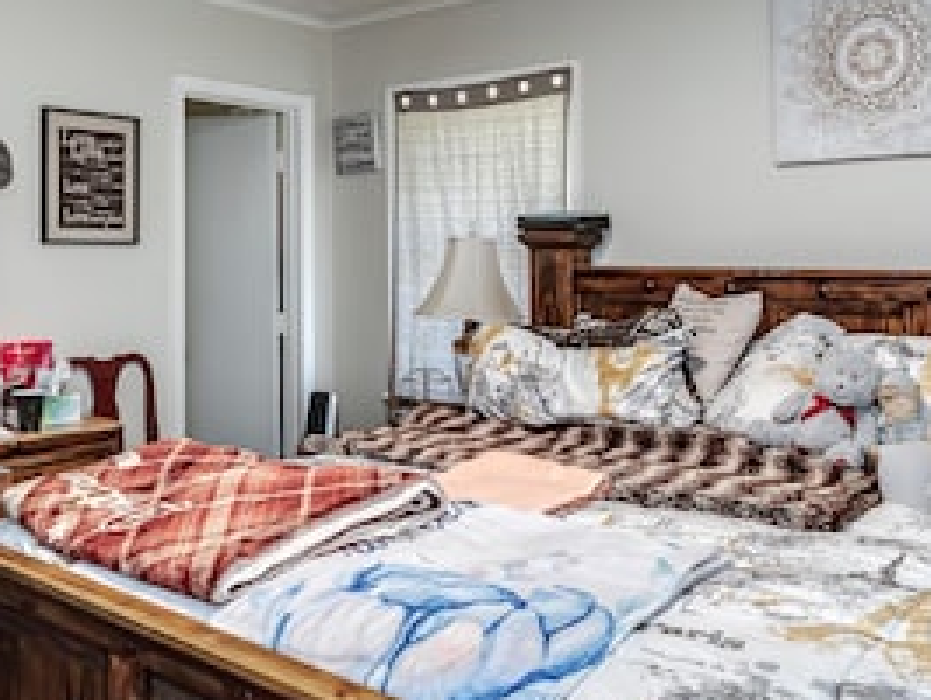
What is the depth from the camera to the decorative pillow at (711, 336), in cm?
319.5
